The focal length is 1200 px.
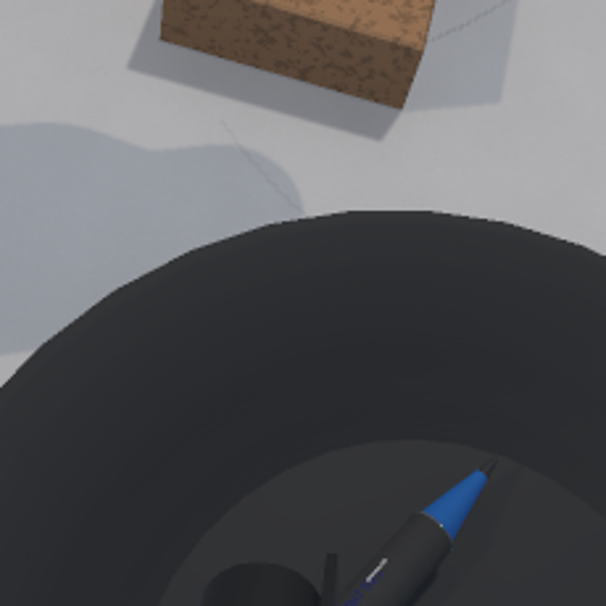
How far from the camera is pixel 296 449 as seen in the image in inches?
8.58

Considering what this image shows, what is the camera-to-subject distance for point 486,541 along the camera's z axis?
217 mm

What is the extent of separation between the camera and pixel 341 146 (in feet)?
0.838

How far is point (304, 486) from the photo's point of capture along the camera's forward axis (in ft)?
0.710

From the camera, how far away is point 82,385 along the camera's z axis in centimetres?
20.3

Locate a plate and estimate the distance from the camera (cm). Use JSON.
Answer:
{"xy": [335, 446], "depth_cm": 22.0}

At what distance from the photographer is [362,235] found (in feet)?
0.724

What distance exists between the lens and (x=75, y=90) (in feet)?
0.825
